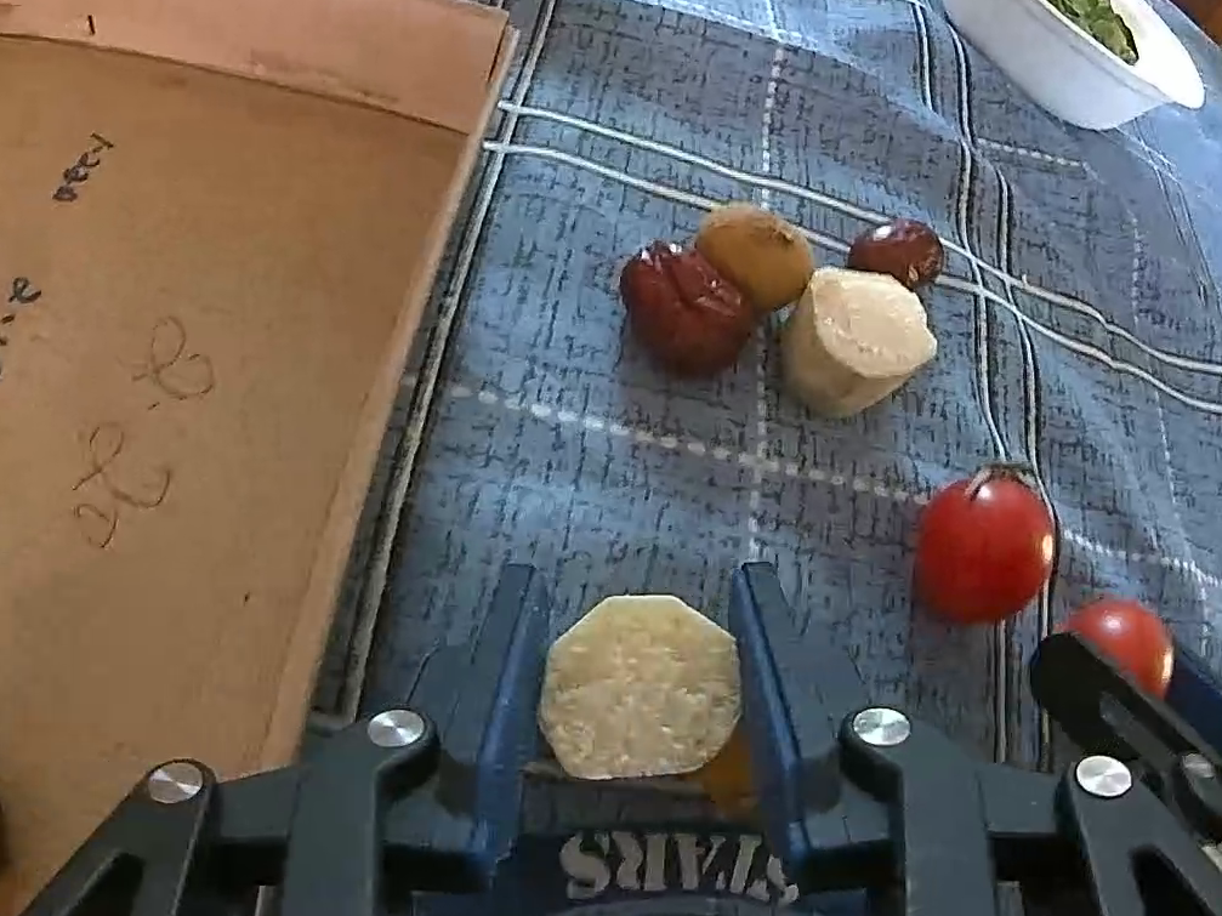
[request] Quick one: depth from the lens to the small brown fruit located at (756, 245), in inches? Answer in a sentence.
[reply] The camera is separated from the small brown fruit located at (756, 245) by 6 in.
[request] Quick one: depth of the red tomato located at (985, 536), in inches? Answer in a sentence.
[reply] The camera is separated from the red tomato located at (985, 536) by 6 in.
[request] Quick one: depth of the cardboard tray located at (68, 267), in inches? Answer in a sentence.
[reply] The camera is separated from the cardboard tray located at (68, 267) by 5 in.
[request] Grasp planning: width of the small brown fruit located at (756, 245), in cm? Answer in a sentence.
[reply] From the image, the width of the small brown fruit located at (756, 245) is estimated at 3 cm.
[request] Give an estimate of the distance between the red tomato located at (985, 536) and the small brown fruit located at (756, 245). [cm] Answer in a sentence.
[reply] The red tomato located at (985, 536) and the small brown fruit located at (756, 245) are 8 cm apart.
